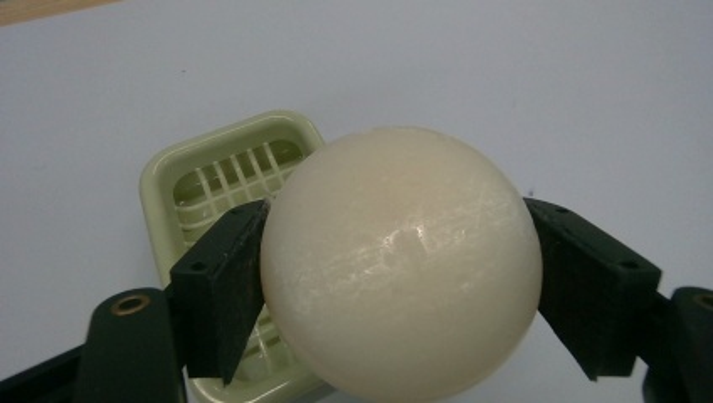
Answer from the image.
1. Find the pale green slatted dish. Give the pixel, then the depth in cm.
(x=219, y=173), 18 cm
2. Could you estimate how far the point at (x=184, y=294) is from the camera? Measure in cm. Round it.
7
3. Where in the image do you see the tabletop, and how far from the camera (in cm)?
(x=523, y=93), 23 cm
4. Point to a cream ball.
(x=401, y=259)
5. How far is the point at (x=22, y=91) from me, looking through this camera? Measure in cm. Round it.
23
